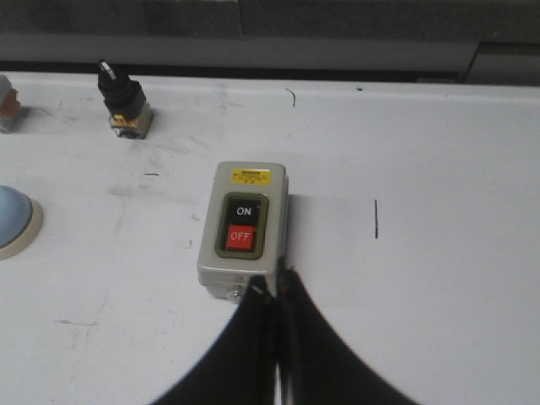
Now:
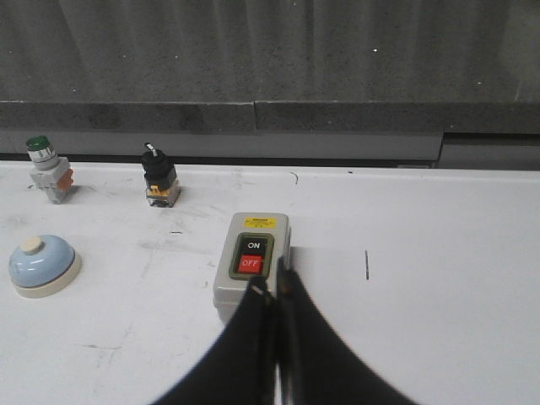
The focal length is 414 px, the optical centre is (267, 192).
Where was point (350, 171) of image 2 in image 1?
[359, 88]
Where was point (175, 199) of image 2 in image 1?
[148, 127]
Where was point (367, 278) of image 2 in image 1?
[376, 237]
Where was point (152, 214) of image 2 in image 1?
[121, 149]
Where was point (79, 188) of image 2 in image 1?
[30, 111]
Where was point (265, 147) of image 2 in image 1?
[255, 55]
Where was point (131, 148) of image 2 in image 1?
[86, 53]
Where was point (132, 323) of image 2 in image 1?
[108, 294]
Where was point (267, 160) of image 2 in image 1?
[258, 71]
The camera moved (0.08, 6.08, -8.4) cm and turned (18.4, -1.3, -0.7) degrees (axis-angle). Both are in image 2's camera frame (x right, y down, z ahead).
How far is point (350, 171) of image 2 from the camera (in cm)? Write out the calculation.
Match in image 1: (359, 88)
Lens distortion: small
With the camera's turn undone = (359, 88) rotated by (-18.4, 1.3, 0.7) degrees = (367, 224)
Shift in y = 224 - 171 = 53 px
Pixels from centre = 224 - 192 = 32 px
Depth = (focal length × move down - pixels from centre × move ahead) / shift = (414 × 6.08 - 32 × (-8.4)) / 53 = (2517.12 - (-268.8)) / 53 = 2785.92 / 53 = 52.6 cm
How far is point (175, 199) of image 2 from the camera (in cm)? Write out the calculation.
Match in image 1: (148, 127)
Lens distortion: small
With the camera's turn undone = (148, 127) rotated by (-18.4, 1.3, 0.7) degrees = (158, 260)
Shift in y = 260 - 199 = 61 px
Pixels from centre = 260 - 192 = 68 px
Depth = (focal length × move down - pixels from centre × move ahead) / shift = (414 × 6.08 - 68 × (-8.4)) / 61 = (2517.12 - (-571.2)) / 61 = 3088.32 / 61 = 50.6 cm
